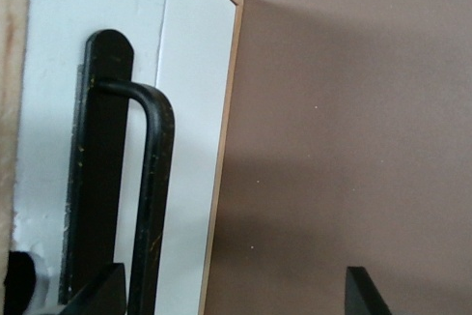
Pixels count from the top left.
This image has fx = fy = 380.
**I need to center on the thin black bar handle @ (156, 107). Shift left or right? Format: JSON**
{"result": "left"}

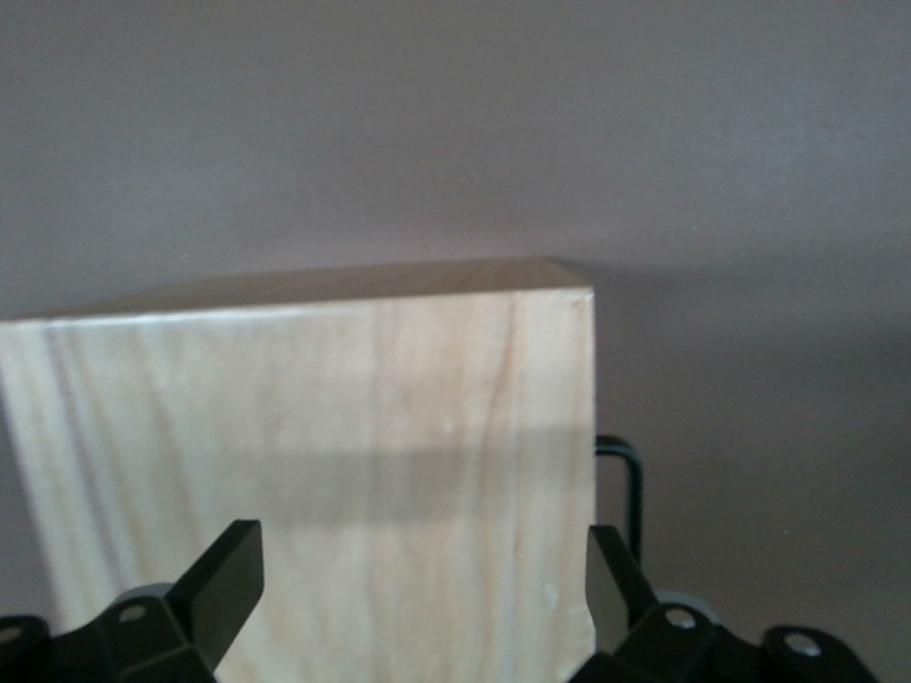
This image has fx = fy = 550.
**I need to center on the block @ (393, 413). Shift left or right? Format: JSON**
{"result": "left"}

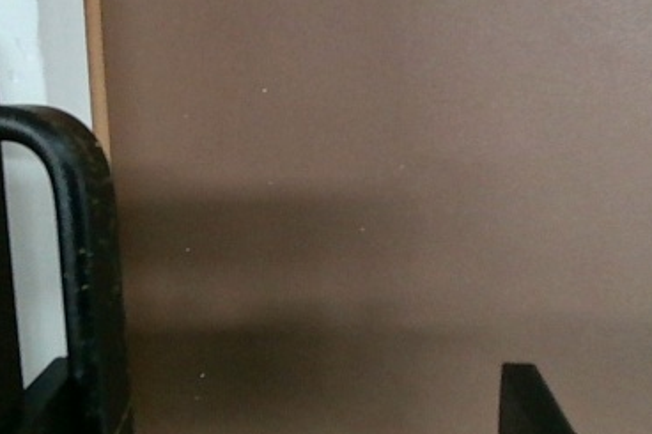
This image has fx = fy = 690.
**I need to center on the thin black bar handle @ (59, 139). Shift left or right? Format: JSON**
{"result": "left"}

